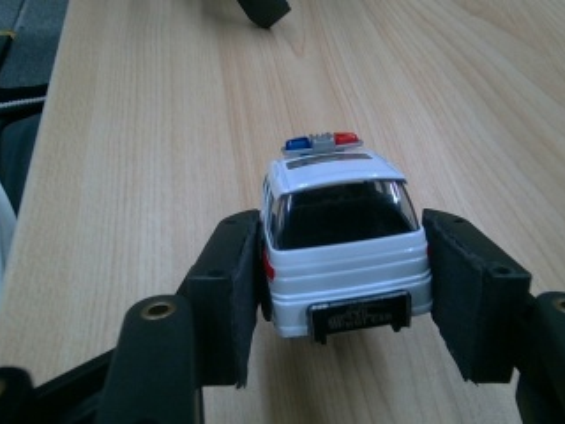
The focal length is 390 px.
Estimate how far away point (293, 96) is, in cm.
18.6
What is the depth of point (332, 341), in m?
0.123
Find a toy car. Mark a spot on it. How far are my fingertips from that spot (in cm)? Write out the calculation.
Where the fingertips would meet: at (338, 234), depth ≈ 11.2 cm
Toy car: at (343, 237), depth ≈ 8.3 cm
Forward = object depth − fingertip depth = 8.3 − 11.2 = -2.9 cm
Right of the fingertips ≈ -0.1 cm
Down from the fingertips ≈ -0.1 cm
Total distance = √(forward² + right² + down²) = √((-2.9)² + (-0.1)² + (-0.1)²) = 2.9 cm
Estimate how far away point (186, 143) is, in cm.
16.6
